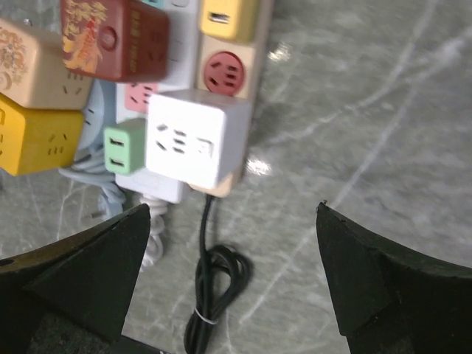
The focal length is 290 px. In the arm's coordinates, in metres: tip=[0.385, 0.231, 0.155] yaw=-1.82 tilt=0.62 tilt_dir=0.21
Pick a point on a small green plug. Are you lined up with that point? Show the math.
Small green plug: pixel (124, 151)
Spot straight below the gripper: (283, 149)
Error right in the image ≈ -0.116 m
Error up in the image ≈ 0.009 m
Image right, in the arm's axes = (cos(yaw), sin(yaw)) = (cos(-1.82), sin(-1.82)) = (-0.247, -0.969)
Image up, in the arm's axes = (-sin(yaw), cos(yaw)) = (0.969, -0.247)
Move = error right · image right + error up · image up = -0.116 · (-0.247, -0.969) + 0.009 · (0.969, -0.247) = (0.037, 0.110) m
Goal = tip + move = (0.385, 0.231) + (0.037, 0.110) = (0.422, 0.341) m
Distance to move = √(0.037² + 0.110²) = 0.116 m
Lined up (within 0.02 m)? 0.116 ≥ 0.02, so no
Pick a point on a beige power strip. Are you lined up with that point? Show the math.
Beige power strip: pixel (258, 44)
Spot straight below the gripper: (283, 149)
Error right in the image ≈ -0.019 m
Error up in the image ≈ 0.090 m
Image right, in the arm's axes = (cos(yaw), sin(yaw)) = (cos(-1.82), sin(-1.82)) = (-0.247, -0.969)
Image up, in the arm's axes = (-sin(yaw), cos(yaw)) = (0.969, -0.247)
Move = error right · image right + error up · image up = -0.019 · (-0.247, -0.969) + 0.090 · (0.969, -0.247) = (0.092, -0.004) m
Goal = tip + move = (0.385, 0.231) + (0.092, -0.004) = (0.477, 0.227) m
Distance to move = √(0.092² + (-0.004)²) = 0.092 m
Lined up (within 0.02 m)? 0.092 ≥ 0.02, so no
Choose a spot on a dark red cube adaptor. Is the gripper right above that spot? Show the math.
Dark red cube adaptor: pixel (114, 37)
Spot straight below the gripper: (283, 149)
Error right in the image ≈ -0.099 m
Error up in the image ≈ 0.092 m
Image right, in the arm's axes = (cos(yaw), sin(yaw)) = (cos(-1.82), sin(-1.82)) = (-0.247, -0.969)
Image up, in the arm's axes = (-sin(yaw), cos(yaw)) = (0.969, -0.247)
Move = error right · image right + error up · image up = -0.099 · (-0.247, -0.969) + 0.092 · (0.969, -0.247) = (0.114, 0.073) m
Goal = tip + move = (0.385, 0.231) + (0.114, 0.073) = (0.499, 0.304) m
Distance to move = √(0.114² + 0.073²) = 0.135 m
Lined up (within 0.02 m)? 0.135 ≥ 0.02, so no
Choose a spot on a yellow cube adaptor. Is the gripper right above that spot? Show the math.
Yellow cube adaptor: pixel (37, 136)
Spot straight below the gripper: (283, 149)
Error right in the image ≈ -0.198 m
Error up in the image ≈ 0.018 m
Image right, in the arm's axes = (cos(yaw), sin(yaw)) = (cos(-1.82), sin(-1.82)) = (-0.247, -0.969)
Image up, in the arm's axes = (-sin(yaw), cos(yaw)) = (0.969, -0.247)
Move = error right · image right + error up · image up = -0.198 · (-0.247, -0.969) + 0.018 · (0.969, -0.247) = (0.066, 0.187) m
Goal = tip + move = (0.385, 0.231) + (0.066, 0.187) = (0.451, 0.418) m
Distance to move = √(0.066² + 0.187²) = 0.198 m
Lined up (within 0.02 m)? 0.198 ≥ 0.02, so no
